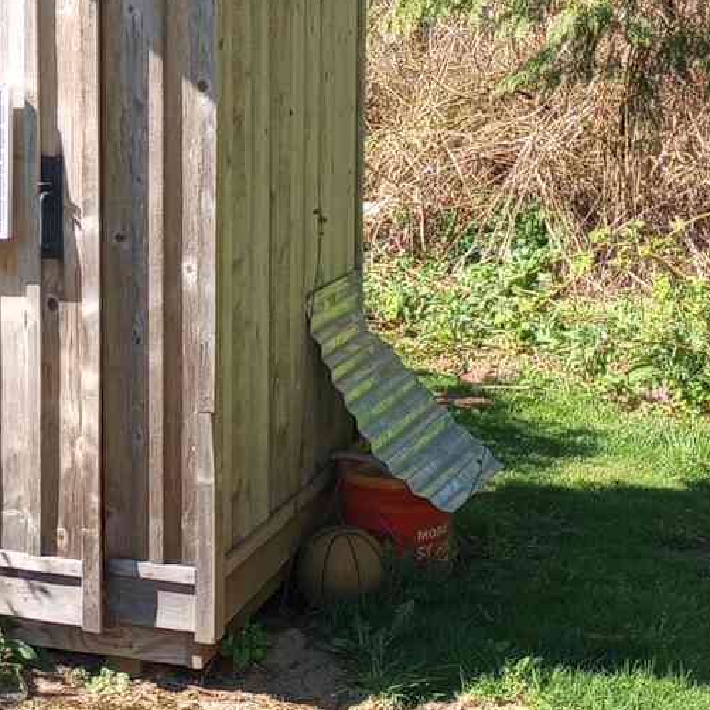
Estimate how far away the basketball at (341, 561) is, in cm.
562.1
